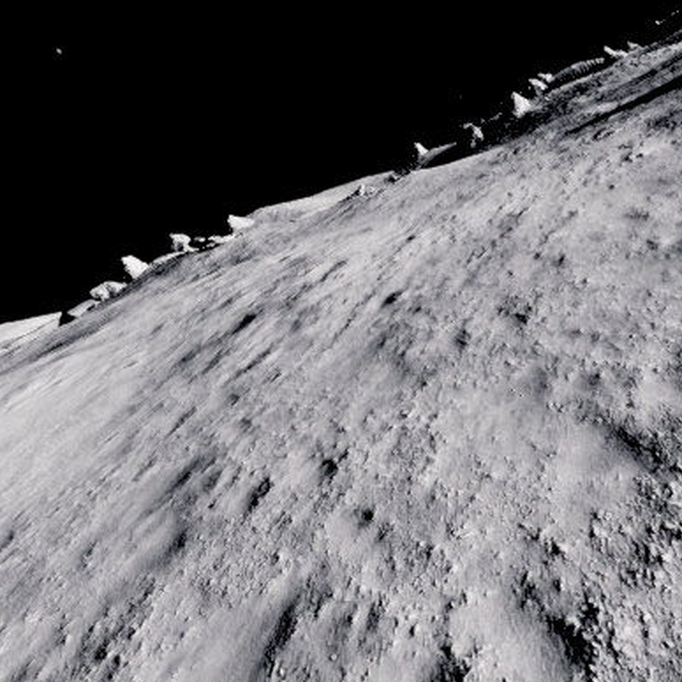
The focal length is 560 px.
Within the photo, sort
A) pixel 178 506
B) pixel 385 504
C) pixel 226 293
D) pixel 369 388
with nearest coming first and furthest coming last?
1. pixel 385 504
2. pixel 178 506
3. pixel 369 388
4. pixel 226 293

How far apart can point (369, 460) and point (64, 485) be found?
255 inches

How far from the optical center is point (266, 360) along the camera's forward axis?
13.1 meters

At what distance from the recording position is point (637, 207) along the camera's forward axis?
38.1 ft

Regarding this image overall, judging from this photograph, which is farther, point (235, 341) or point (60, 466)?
point (235, 341)

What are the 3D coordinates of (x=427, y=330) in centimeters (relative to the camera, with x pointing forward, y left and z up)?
(1075, -169, 24)

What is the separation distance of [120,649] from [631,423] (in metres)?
6.11

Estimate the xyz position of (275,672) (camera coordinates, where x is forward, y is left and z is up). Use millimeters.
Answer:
(5637, 543, -2954)

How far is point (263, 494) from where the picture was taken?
8303 millimetres

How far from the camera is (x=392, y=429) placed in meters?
8.29

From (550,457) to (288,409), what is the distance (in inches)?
204

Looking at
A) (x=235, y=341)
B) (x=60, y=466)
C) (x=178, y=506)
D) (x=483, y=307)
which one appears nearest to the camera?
(x=178, y=506)

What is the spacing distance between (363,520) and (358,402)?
9.15 feet

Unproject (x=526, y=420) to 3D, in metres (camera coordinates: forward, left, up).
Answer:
(7.04, -2.35, -0.97)

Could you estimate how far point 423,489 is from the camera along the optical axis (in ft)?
22.5

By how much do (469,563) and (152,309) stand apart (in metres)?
20.9

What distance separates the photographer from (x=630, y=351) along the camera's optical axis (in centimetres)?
725

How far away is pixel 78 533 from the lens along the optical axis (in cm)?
961

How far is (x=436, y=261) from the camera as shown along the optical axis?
47.5 feet

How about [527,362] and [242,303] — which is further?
[242,303]

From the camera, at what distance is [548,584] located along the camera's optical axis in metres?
5.01

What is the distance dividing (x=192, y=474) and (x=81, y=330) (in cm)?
2223

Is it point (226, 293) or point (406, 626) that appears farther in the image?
point (226, 293)
